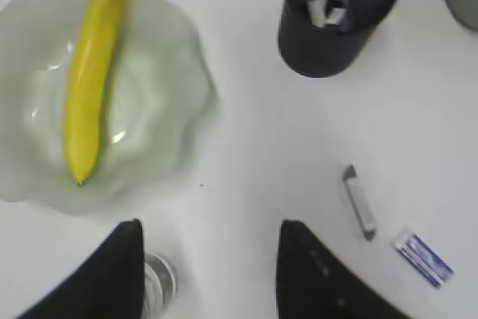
The eraser is roughly 2.1 centimetres across.
